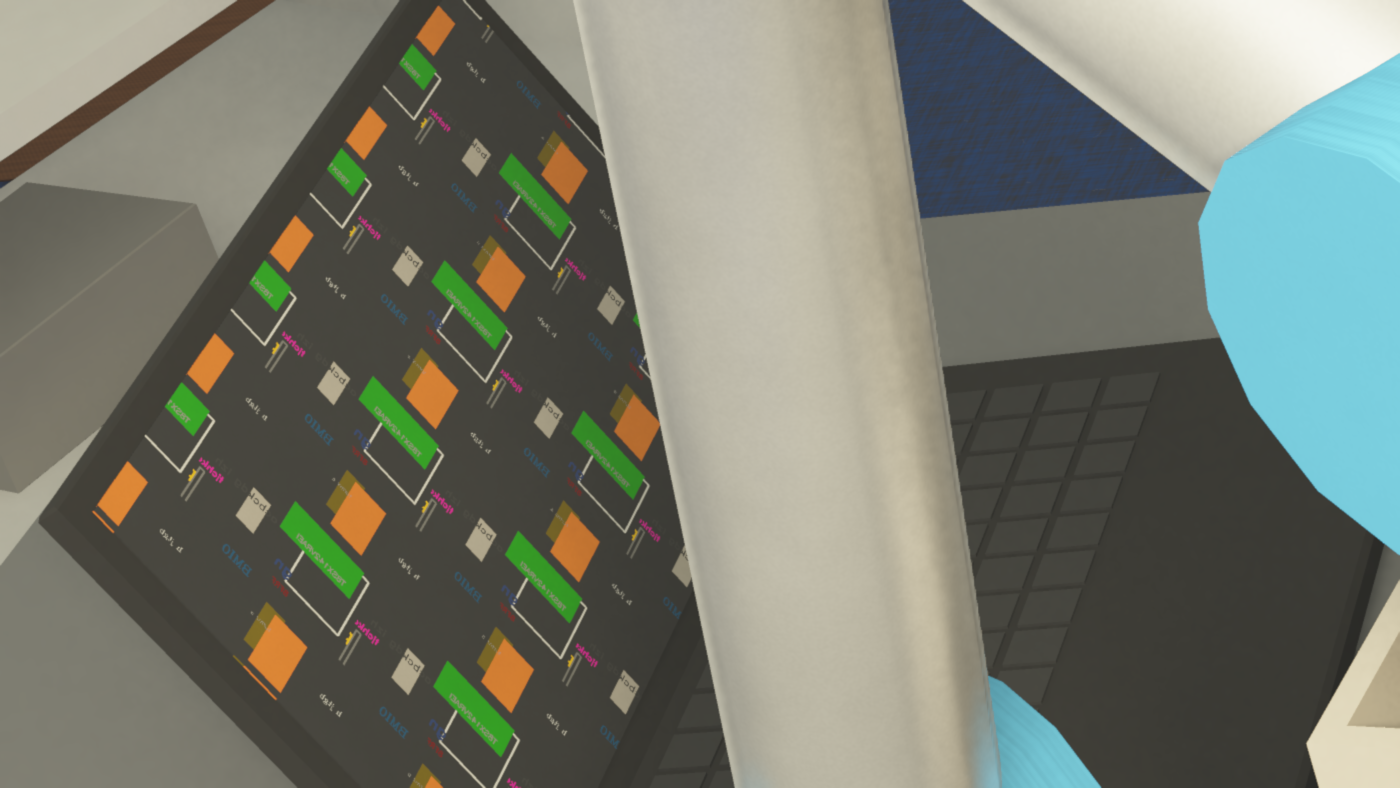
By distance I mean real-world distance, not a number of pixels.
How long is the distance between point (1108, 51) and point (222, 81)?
1649 millimetres

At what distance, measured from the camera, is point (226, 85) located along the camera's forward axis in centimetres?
219.9

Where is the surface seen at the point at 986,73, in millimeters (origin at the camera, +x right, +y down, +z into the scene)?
(238, -267, 3625)

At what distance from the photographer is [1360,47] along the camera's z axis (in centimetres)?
56.2

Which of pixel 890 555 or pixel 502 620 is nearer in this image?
pixel 890 555

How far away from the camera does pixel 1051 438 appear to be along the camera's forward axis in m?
1.330

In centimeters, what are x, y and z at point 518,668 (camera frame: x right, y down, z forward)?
(-5.1, 7.7, 122.6)

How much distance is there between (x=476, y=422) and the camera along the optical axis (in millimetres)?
1262

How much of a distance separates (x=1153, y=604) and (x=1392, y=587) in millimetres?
67

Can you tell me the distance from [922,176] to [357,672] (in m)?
2.356

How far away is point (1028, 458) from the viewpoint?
132.4cm

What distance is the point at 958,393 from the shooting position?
53.93 inches

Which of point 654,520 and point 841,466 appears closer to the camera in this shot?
point 841,466

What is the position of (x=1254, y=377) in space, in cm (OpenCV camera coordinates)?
(7.4, -0.2, 58.1)

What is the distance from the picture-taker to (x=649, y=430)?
1323 mm

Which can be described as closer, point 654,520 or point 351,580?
point 351,580

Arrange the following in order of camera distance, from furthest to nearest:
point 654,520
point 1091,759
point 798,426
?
1. point 654,520
2. point 1091,759
3. point 798,426

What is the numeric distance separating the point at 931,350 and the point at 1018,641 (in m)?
0.500

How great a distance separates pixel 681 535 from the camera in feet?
4.300

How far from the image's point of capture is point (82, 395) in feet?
6.253

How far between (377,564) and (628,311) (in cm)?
17.3

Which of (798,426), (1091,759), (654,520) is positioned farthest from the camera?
(654,520)

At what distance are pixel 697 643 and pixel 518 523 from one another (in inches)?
2.90
